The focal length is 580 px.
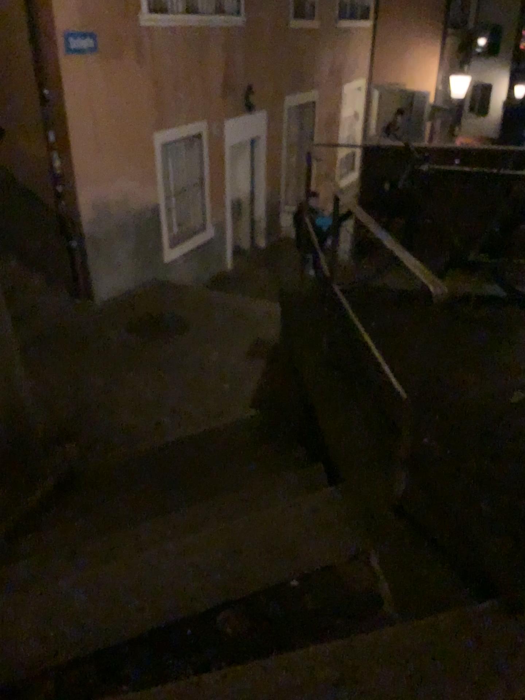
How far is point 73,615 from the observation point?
5.69ft

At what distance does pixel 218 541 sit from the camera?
80.4 inches

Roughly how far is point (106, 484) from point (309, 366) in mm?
1328

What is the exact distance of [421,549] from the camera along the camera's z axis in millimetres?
1960

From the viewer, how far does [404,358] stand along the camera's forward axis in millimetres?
3117

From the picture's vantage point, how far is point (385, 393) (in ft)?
9.09

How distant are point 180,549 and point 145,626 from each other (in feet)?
1.24

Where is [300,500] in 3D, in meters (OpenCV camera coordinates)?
(0.16, 0.62, 2.31)

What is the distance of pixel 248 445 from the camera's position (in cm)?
359

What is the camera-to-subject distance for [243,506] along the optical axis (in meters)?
2.47

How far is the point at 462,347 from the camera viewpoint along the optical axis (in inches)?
126

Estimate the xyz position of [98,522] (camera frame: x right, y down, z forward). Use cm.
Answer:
(-70, 78, 252)

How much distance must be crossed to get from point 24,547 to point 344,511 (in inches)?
50.6

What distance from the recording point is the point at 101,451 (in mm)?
4297

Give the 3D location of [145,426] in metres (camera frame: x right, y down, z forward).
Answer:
(-0.95, 0.69, 4.77)

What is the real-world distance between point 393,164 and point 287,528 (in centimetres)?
250
